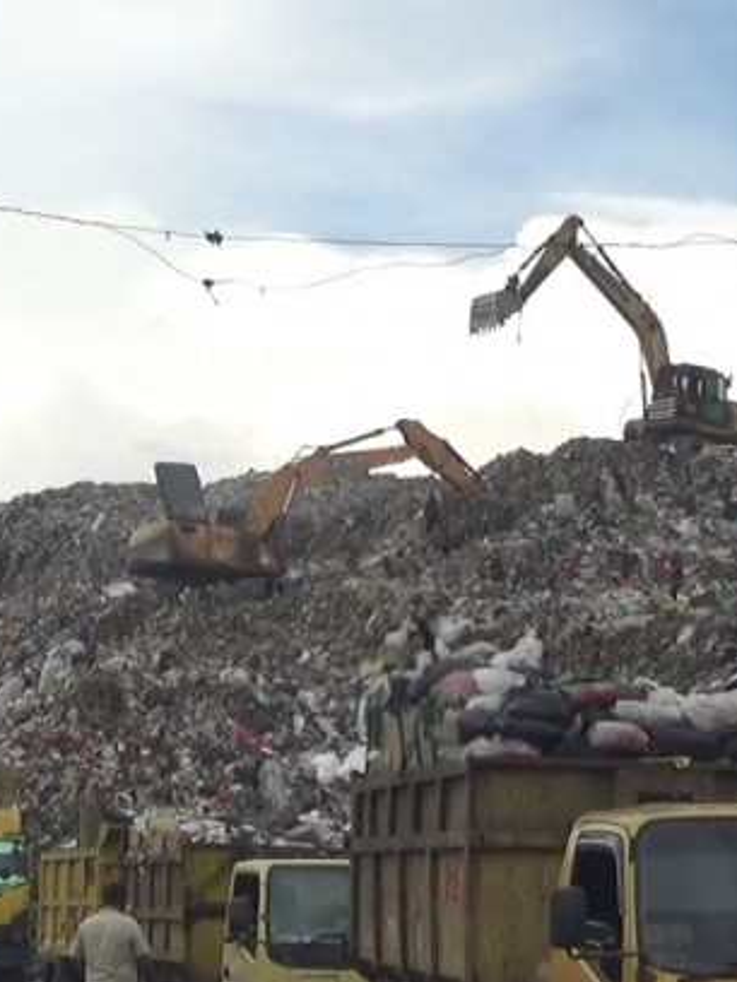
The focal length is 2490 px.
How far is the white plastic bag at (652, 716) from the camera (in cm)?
1208.2
